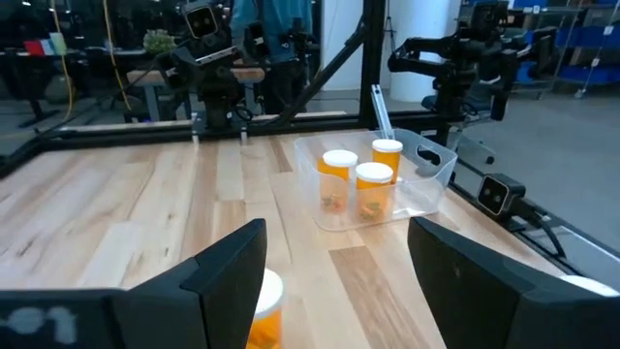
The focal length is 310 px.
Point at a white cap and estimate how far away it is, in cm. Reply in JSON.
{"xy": [375, 173], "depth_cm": 39.3}
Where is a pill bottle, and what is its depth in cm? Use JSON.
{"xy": [265, 330], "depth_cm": 22.3}
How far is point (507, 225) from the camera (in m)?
0.402
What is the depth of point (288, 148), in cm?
67.0
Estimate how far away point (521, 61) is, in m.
0.702
